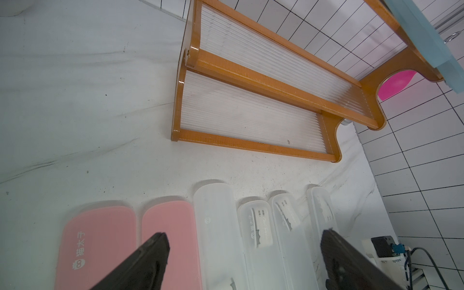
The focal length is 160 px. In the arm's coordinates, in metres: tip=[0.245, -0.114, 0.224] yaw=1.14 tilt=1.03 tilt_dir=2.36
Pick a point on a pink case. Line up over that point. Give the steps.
Pink case: pixel (170, 218)
Where the gripper would land: (174, 235)
Error right in the image ≈ -0.011 m
Error up in the image ≈ 0.022 m
Image right, in the arm's axes = (cos(yaw), sin(yaw)) = (cos(1.14), sin(1.14)) = (0.418, 0.909)
Image up, in the arm's axes = (-sin(yaw), cos(yaw)) = (-0.909, 0.418)
Move = error right × image right + error up × image up = -0.011 × (0.418, 0.909) + 0.022 × (-0.909, 0.418) = (-0.025, -0.001) m
New position = tip + move = (0.245, -0.114) + (-0.025, -0.001) = (0.220, -0.115) m
Length of the move = √((-0.025)² + (-0.001)²) = 0.025 m
Lined up to begin with (within 0.02 m)? 0.025 ≥ 0.02, so no
